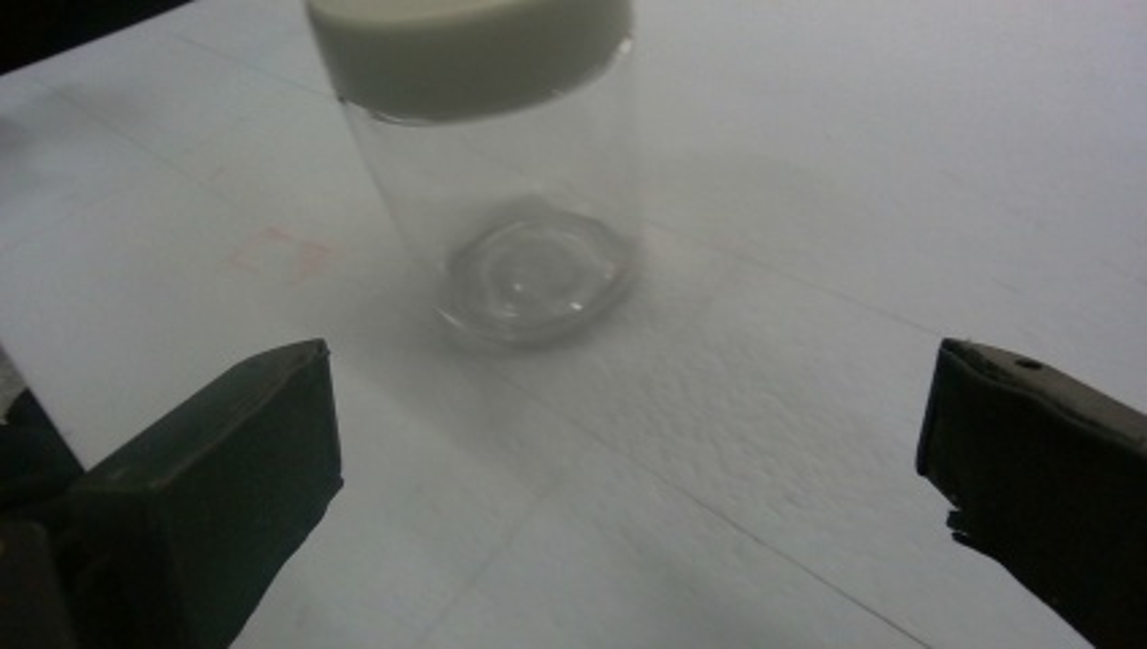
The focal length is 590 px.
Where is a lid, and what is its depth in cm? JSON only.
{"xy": [431, 60], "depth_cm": 12.8}
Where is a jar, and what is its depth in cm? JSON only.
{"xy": [482, 85], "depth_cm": 13.2}
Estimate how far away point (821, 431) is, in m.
0.173
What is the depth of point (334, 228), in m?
0.268
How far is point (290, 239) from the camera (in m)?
0.267
